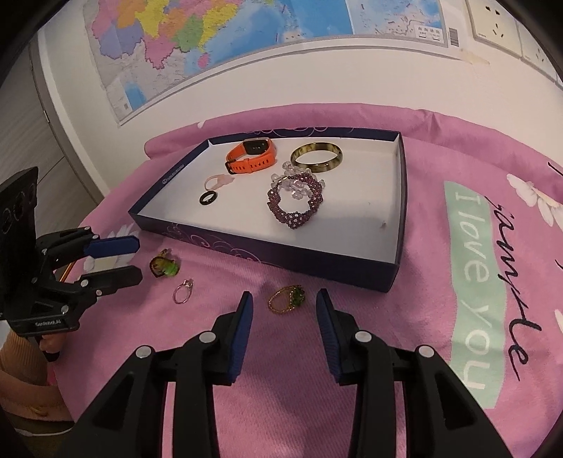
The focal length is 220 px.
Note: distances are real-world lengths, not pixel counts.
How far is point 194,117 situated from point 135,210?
0.299 meters

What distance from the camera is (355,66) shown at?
0.217 meters

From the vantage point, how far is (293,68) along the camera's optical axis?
0.257 metres

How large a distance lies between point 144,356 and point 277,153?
0.269 metres

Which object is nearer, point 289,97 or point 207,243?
point 207,243

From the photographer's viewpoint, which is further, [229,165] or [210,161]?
[210,161]

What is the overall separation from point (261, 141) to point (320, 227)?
0.544 feet

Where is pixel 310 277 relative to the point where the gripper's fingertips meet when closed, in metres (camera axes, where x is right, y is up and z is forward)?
(0.018, 0.013, 0.017)

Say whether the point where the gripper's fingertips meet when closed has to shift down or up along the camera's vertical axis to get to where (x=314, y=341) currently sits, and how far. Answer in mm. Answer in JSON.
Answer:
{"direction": "down", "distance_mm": 21}

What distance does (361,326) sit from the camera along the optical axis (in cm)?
11.5

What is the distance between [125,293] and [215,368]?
0.597 feet

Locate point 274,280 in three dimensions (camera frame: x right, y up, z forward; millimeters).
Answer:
(-6, -26, 152)

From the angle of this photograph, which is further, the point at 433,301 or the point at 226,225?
the point at 226,225

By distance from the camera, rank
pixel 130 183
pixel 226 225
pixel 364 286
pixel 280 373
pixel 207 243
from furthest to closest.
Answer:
pixel 130 183, pixel 226 225, pixel 207 243, pixel 364 286, pixel 280 373

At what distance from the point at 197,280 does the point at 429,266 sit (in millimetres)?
180

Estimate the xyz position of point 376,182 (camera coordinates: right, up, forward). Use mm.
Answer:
(93, 61, 193)

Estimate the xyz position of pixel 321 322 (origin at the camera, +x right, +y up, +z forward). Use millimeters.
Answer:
(19, -39, 101)

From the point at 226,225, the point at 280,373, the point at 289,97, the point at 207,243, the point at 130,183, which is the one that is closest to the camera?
the point at 280,373

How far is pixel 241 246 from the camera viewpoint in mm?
154

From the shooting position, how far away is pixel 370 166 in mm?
212

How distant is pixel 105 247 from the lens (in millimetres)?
152

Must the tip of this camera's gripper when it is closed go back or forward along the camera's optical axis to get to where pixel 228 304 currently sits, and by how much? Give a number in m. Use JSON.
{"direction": "forward", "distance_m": 0.018}

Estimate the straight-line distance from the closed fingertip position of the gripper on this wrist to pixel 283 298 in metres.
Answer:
0.012

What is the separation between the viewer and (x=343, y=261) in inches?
4.62

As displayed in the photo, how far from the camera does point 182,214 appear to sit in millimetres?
237

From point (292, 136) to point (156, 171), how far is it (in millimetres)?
298

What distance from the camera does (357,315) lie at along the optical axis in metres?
0.120
